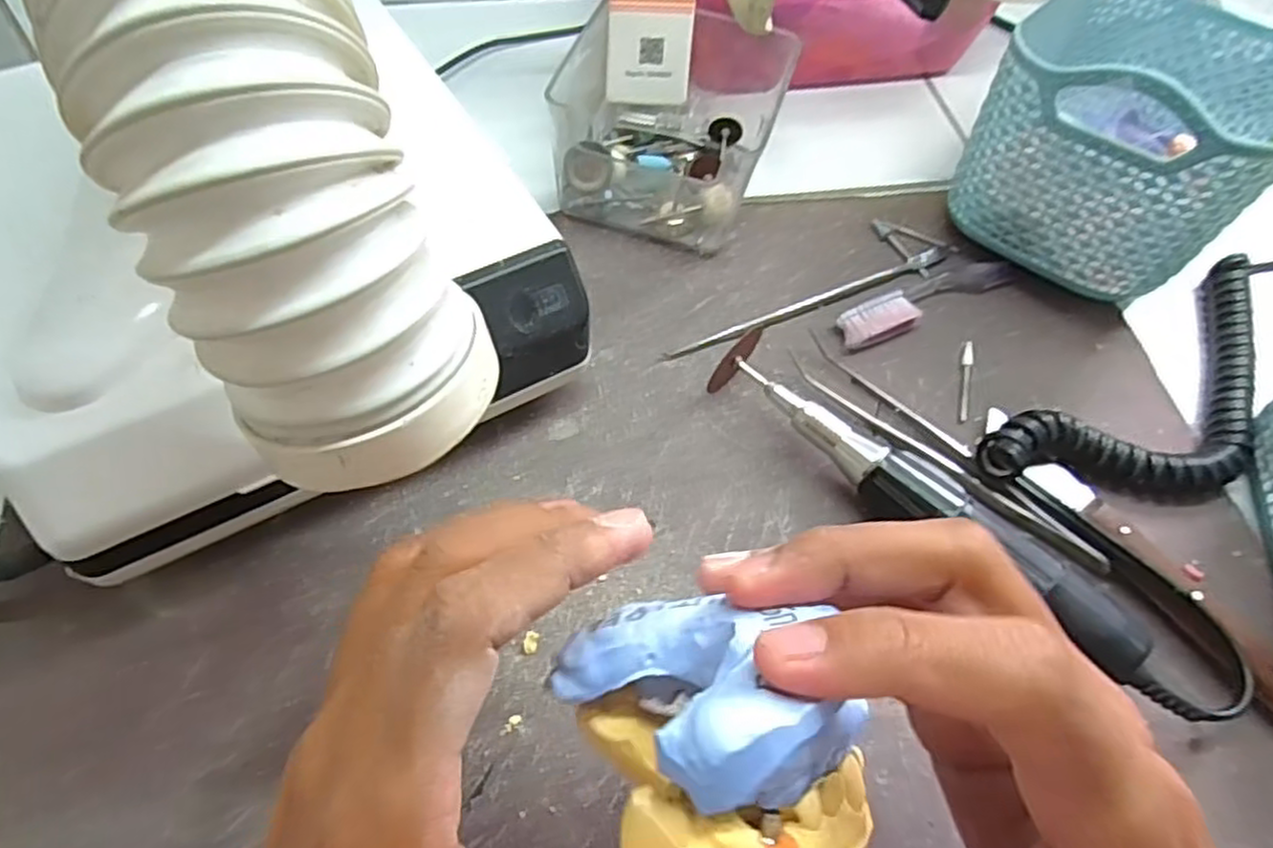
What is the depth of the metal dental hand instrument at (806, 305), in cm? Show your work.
Opposite edges: (669, 362), (950, 247)
Real span ~ 14.2 cm
Span in pixels = sqrt((950 - 669)**2 + (362 - 247)**2) = 304 px
Focal length ~ 730 px
Distance from the camera = focal length * real span / span in pixels = 730 * 14.2 / 304 = 34.1 cm
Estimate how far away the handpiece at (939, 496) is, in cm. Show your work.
Opposite edges: (721, 359), (1149, 672)
Real span ~ 20.3 cm
Span in pixels = sqrt((1149 - 721)**2 + (672 - 359)**2) = 530 px
Distance from the camera = focal length * real span / span in pixels = 730 * 20.3 / 530 = 28.0 cm
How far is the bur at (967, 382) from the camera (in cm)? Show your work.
Opposite edges: (968, 340), (963, 424)
Real span ~ 3.7 cm
Span in pixels = sqrt((968 - 963)**2 + (424 - 340)**2) = 84 px
Distance from the camera = focal length * real span / span in pixels = 730 * 3.7 / 84 = 32.2 cm
